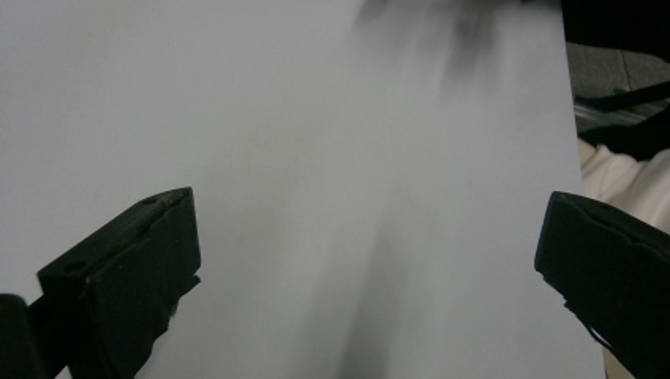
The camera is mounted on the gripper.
The depth of pixel (361, 278) is 16.9 cm.
The distance from pixel (291, 237) to pixel (628, 292) is 13.6 cm.
From the viewpoint of this photo, pixel (308, 51) is 25.7 cm away.
